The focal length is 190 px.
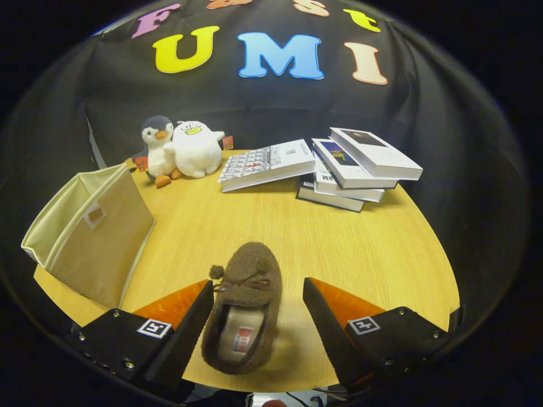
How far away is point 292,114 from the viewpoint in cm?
69.4

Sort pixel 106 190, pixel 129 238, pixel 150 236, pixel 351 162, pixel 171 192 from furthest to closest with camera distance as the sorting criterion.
pixel 171 192 → pixel 351 162 → pixel 150 236 → pixel 129 238 → pixel 106 190

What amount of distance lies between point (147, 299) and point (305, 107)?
0.866 metres

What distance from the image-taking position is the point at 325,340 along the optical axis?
0.079 metres

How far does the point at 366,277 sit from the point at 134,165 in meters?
0.917

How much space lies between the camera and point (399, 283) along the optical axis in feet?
0.811

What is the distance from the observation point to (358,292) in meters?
0.244

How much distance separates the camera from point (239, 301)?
0.191 meters

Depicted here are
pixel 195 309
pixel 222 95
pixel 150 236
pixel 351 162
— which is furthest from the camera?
pixel 222 95

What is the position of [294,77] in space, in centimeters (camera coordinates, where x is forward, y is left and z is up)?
(57.5, -10.4, 57.8)

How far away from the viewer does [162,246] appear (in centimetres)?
32.4

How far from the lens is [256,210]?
41.1 cm

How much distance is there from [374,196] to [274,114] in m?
0.560

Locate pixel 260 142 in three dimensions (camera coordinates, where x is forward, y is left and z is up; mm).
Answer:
(782, 45, 309)

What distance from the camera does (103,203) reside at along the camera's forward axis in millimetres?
199

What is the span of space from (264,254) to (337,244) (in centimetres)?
15.9

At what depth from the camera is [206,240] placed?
343 millimetres

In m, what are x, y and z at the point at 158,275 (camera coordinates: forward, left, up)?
(0.272, 0.208, -0.151)

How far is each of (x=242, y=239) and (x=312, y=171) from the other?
236 mm

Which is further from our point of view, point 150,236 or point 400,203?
point 400,203

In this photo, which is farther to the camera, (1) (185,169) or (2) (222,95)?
(2) (222,95)

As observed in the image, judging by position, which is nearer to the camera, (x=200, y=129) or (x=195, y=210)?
(x=195, y=210)

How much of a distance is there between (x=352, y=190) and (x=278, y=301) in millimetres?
293
